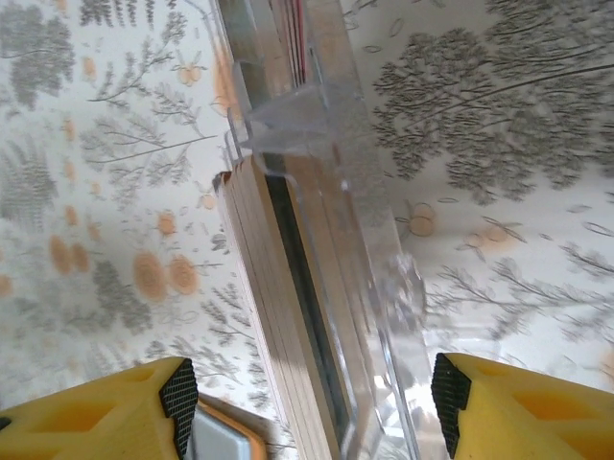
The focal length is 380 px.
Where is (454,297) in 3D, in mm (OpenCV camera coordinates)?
(63, 30, 164)

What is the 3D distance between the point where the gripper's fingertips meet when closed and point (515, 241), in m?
0.101

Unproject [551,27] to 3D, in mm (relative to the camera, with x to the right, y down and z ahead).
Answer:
(82, -69, 126)

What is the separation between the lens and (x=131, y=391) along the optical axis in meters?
0.072

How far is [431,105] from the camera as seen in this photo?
152 millimetres

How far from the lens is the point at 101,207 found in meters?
0.307

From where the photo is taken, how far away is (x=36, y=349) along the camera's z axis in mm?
458

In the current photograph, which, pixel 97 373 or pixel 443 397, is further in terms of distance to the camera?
pixel 97 373

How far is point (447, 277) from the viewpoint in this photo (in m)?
0.164

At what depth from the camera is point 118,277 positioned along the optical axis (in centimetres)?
31.6

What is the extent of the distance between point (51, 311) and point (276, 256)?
431 mm

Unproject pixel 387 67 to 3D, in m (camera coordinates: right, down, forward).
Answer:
(0.033, -0.069, 0.159)

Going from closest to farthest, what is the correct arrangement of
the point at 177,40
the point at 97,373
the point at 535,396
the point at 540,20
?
the point at 535,396 → the point at 540,20 → the point at 177,40 → the point at 97,373

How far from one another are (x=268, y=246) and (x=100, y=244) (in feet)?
0.935

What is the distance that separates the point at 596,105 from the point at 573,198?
32 mm

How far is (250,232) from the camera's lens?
0.310ft

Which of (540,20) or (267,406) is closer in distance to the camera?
(540,20)

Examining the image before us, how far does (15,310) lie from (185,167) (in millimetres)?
398

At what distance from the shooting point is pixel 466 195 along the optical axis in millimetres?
153

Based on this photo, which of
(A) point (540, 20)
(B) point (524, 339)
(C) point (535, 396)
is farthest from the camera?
(B) point (524, 339)

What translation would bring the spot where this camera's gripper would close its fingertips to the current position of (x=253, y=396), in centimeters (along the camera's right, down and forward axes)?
(-3.9, 7.7, 15.9)

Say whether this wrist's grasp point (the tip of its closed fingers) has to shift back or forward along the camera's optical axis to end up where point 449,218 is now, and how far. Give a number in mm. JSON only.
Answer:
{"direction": "forward", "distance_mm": 65}

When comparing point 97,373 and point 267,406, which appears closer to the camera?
point 267,406

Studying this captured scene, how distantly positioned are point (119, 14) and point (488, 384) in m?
0.293

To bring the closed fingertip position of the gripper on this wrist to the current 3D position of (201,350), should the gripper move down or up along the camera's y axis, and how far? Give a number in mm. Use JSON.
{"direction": "down", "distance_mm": 52}

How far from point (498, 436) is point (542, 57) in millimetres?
126

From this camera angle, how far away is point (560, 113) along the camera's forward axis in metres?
0.130
